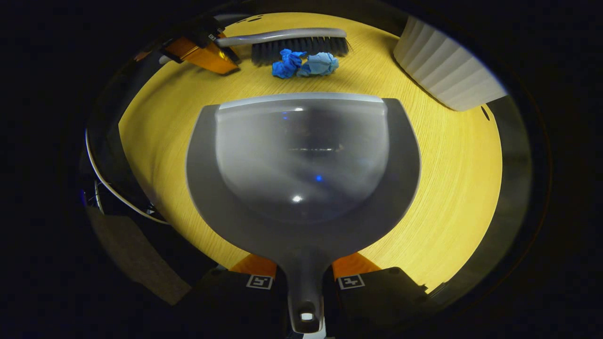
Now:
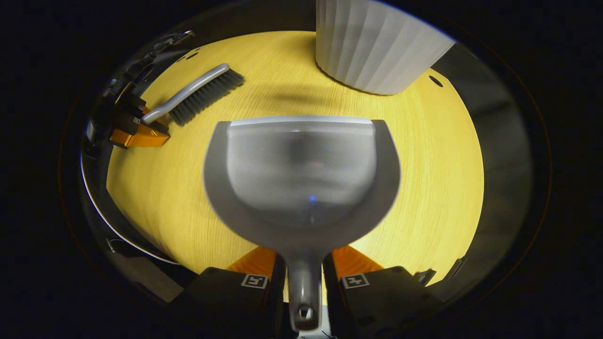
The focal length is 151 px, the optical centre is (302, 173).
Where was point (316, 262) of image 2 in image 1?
on the gripper
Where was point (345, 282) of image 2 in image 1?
on the gripper
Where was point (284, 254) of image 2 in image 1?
on the gripper
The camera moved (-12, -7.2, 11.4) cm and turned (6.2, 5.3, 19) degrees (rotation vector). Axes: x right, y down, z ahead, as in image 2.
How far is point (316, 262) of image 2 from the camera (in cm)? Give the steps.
Match in image 1: it moves with the camera, so can't triangulate
Depth ≈ 9.7 cm
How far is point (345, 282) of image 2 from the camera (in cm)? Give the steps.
Match in image 1: it moves with the camera, so can't triangulate
Depth ≈ 6.0 cm
